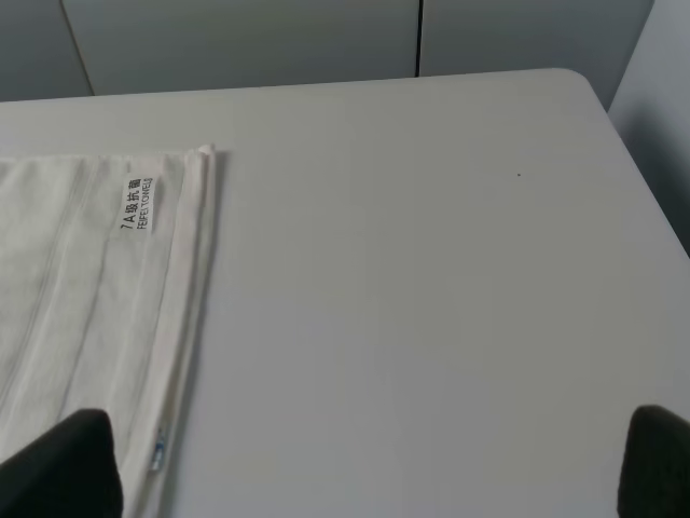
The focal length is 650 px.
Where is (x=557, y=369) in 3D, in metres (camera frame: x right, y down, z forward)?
(0.140, 0.069, 0.426)

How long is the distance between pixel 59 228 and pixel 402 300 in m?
0.280

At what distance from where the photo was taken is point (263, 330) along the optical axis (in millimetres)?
452

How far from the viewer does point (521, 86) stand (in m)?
0.644

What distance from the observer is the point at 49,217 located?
1.746 ft

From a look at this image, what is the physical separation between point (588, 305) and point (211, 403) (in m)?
0.266

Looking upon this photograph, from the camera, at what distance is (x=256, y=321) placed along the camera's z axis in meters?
0.458

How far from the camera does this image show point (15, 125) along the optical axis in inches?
24.35

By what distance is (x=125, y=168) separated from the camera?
571 millimetres

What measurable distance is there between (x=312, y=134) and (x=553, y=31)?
0.372 meters

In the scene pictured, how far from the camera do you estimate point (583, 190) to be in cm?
54.1

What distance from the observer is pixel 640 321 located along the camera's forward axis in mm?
450

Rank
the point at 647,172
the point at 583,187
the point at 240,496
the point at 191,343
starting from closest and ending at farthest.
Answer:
1. the point at 240,496
2. the point at 191,343
3. the point at 583,187
4. the point at 647,172

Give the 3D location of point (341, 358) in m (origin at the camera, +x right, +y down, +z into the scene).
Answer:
(-0.001, 0.064, 0.435)

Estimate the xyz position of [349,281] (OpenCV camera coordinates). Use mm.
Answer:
(5, 13, 480)

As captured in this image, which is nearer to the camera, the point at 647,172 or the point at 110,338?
the point at 110,338

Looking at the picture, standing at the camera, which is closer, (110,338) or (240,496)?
(240,496)

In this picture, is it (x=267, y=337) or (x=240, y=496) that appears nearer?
(x=240, y=496)

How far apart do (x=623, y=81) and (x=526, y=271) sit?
1.521 ft

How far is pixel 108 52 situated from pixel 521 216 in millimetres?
548

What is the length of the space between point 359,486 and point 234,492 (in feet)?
0.236

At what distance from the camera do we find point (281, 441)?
15.60 inches

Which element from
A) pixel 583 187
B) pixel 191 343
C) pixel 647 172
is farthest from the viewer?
pixel 647 172
